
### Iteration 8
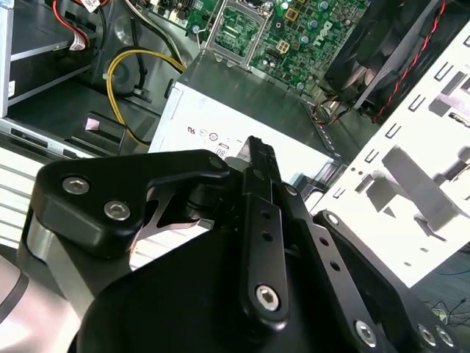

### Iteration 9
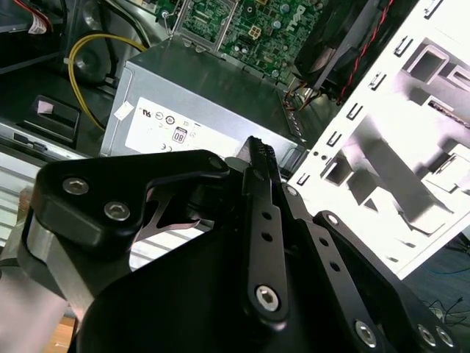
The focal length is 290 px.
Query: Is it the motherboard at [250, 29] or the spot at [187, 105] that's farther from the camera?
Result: the motherboard at [250, 29]
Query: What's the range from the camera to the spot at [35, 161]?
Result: 0.218 meters
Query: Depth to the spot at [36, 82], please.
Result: 0.295 meters
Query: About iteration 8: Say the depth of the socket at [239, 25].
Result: 0.304 meters
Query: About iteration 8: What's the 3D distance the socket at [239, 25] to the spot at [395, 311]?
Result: 0.299 meters
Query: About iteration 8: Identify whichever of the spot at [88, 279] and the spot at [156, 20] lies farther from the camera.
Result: the spot at [156, 20]
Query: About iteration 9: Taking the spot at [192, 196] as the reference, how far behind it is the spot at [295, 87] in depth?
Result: 0.194 meters
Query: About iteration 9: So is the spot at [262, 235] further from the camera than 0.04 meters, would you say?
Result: yep
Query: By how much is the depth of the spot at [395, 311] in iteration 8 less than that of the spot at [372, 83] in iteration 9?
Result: 0.096 meters
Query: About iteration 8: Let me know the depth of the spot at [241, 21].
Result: 0.302 meters
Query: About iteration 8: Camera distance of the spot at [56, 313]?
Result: 0.402 meters
